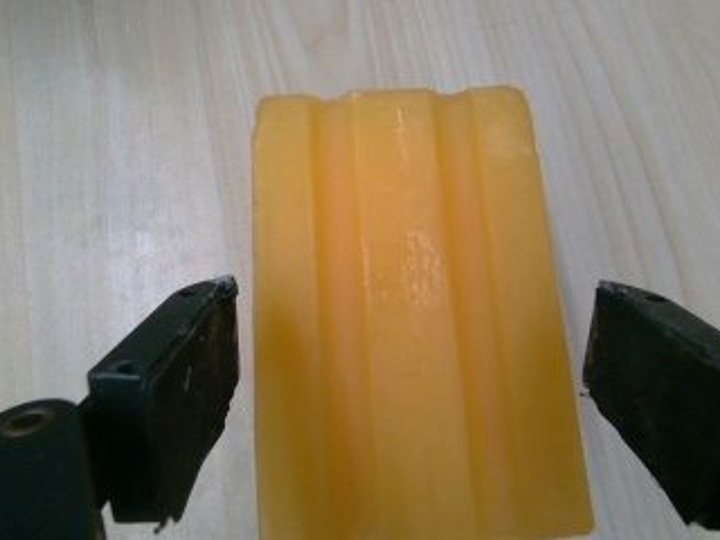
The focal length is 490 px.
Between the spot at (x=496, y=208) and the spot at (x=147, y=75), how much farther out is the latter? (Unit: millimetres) 106
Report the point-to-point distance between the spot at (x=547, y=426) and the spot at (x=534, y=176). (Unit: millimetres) 59
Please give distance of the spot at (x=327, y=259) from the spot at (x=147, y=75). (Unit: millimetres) 166
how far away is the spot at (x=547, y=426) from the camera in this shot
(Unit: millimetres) 108
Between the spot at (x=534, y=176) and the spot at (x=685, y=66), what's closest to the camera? spot at (x=534, y=176)
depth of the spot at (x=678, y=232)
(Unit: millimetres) 207
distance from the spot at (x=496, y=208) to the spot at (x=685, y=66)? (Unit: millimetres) 178
